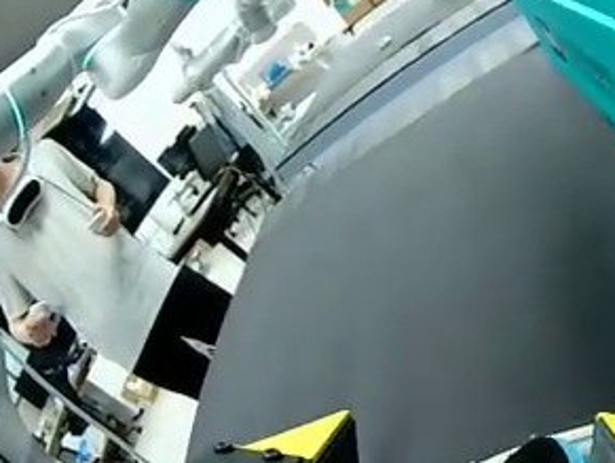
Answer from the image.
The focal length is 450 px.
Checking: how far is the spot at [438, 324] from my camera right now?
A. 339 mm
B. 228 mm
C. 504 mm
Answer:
A
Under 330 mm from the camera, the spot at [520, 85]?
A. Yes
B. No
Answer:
B
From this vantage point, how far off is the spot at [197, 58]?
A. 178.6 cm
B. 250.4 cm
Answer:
A
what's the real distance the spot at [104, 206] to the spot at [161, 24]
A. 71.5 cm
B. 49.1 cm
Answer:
A
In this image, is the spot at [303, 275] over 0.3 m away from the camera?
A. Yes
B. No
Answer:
A
